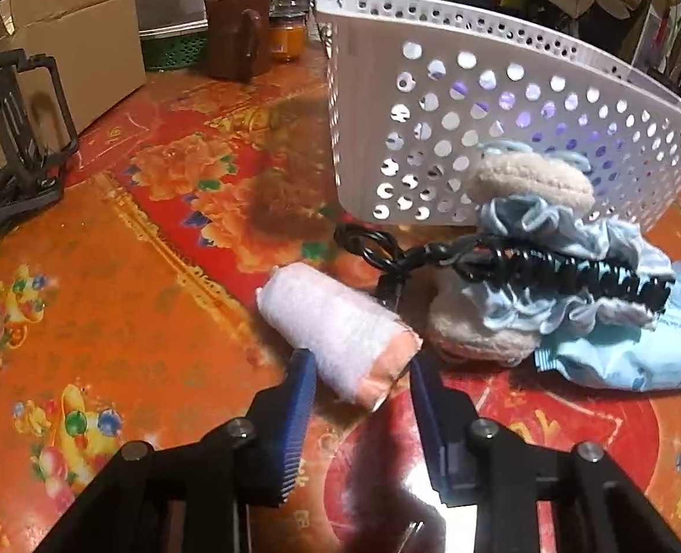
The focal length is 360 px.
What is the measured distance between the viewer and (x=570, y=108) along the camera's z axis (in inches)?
5.16

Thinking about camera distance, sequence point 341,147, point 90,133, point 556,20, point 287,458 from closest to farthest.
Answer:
point 287,458
point 341,147
point 90,133
point 556,20

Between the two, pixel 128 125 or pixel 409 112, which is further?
pixel 128 125

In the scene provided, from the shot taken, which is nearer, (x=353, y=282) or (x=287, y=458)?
(x=287, y=458)

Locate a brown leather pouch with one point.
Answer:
[236, 38]

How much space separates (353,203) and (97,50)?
35.7cm

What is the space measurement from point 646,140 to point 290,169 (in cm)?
24.4

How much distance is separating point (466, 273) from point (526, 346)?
0.146 feet

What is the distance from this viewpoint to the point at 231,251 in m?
0.20

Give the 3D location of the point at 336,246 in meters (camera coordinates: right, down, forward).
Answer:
(-0.003, -0.017, 0.205)

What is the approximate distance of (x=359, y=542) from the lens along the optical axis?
10.6cm

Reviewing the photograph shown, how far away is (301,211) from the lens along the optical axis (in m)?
0.23

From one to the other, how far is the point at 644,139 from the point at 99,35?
501mm

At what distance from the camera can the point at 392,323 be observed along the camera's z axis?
12.9 cm

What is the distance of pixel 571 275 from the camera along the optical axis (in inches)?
4.60

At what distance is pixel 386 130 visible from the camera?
0.15 m

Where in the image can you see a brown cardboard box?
(79,16)

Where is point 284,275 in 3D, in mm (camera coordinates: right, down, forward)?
(-24, 0, 153)

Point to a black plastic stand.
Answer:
(18, 131)

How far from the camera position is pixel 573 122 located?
0.14 metres
